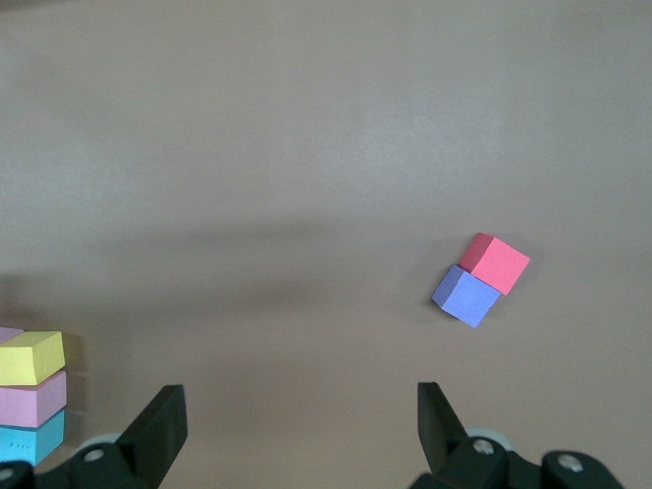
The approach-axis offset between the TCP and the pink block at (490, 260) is 37cm.
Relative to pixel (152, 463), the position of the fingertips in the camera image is higher.
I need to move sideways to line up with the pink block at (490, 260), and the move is 23cm to the right.
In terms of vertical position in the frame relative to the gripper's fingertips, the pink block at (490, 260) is further up.
